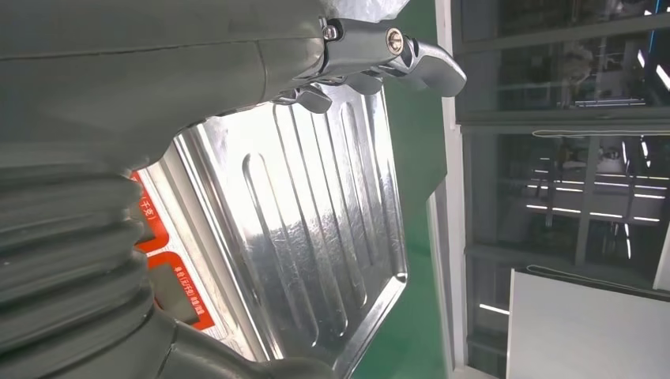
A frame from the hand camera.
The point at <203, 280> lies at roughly 20.7cm from the camera.
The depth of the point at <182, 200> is 18.9cm.
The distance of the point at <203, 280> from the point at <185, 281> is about 1.0cm.
